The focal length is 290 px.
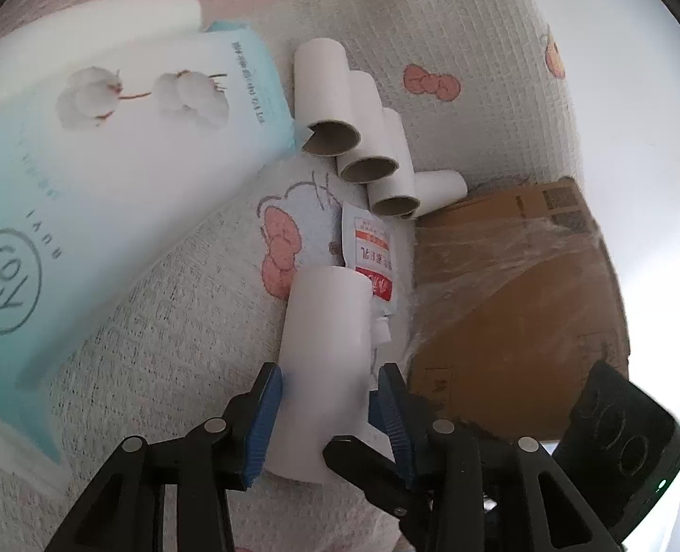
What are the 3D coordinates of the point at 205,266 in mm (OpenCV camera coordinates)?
(-58, -5, 117)

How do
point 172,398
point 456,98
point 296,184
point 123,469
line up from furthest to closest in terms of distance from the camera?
point 456,98
point 296,184
point 172,398
point 123,469

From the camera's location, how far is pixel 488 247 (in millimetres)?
244

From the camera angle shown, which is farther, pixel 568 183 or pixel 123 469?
pixel 568 183

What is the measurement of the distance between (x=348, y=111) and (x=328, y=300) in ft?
0.410

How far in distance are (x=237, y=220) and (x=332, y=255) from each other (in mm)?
71

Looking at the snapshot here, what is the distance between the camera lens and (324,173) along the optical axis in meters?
0.200

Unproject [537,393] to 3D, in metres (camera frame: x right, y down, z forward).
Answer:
(0.151, 0.086, 0.171)

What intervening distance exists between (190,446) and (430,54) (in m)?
0.324

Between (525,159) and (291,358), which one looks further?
(525,159)

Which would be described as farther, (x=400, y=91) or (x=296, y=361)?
(x=400, y=91)

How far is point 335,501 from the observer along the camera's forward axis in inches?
5.66

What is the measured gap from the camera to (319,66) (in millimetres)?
168

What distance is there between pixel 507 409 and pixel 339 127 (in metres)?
0.244

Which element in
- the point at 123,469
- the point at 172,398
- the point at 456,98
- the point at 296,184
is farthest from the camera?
the point at 456,98

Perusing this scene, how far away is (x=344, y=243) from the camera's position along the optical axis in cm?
19.6

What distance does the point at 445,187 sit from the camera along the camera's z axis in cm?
28.7

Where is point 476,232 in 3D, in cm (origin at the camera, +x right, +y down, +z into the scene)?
(13.1, -4.4, 25.7)

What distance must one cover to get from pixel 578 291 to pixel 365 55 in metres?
0.280

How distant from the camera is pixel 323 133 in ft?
0.616

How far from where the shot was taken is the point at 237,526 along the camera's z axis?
0.095 m

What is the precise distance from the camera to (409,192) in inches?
8.96

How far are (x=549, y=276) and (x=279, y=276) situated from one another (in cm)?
21.0
